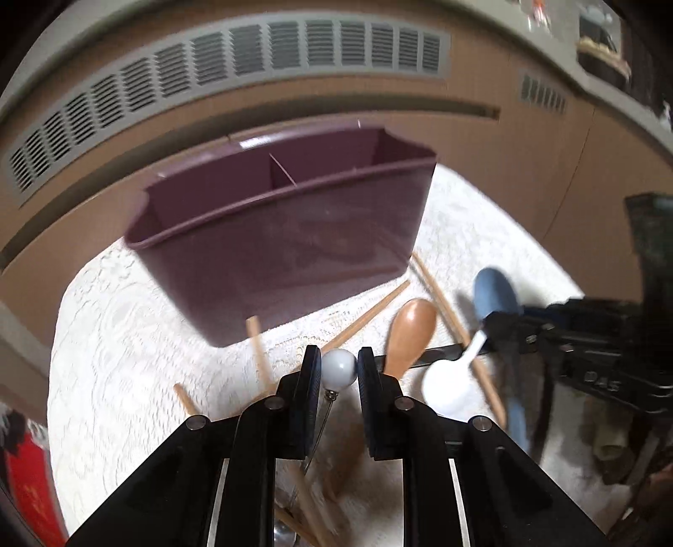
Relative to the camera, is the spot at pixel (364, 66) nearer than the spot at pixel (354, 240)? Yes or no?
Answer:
No.
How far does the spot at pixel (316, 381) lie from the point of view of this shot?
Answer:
102 mm.
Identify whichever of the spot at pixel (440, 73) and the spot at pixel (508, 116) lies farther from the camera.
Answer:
The spot at pixel (508, 116).
